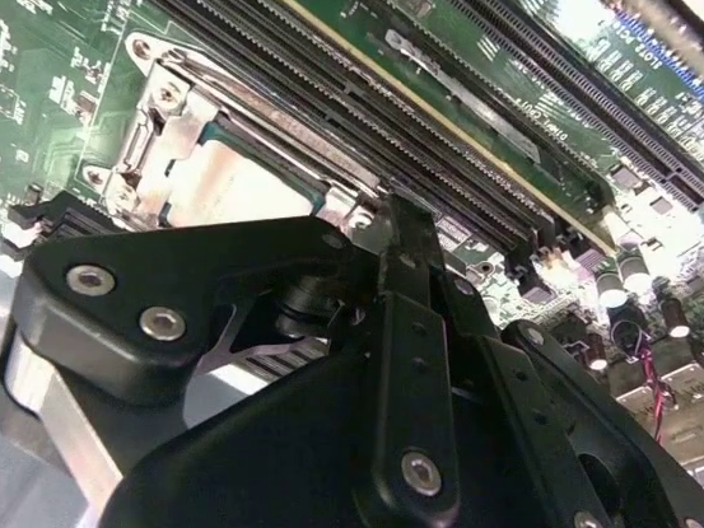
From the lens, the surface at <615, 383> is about 0.18 metres away.
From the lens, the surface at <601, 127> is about 0.12 metres away.
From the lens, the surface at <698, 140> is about 0.13 metres away.
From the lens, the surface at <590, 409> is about 0.10 metres away.
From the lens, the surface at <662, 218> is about 0.15 metres away.
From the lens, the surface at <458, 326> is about 0.11 metres away.
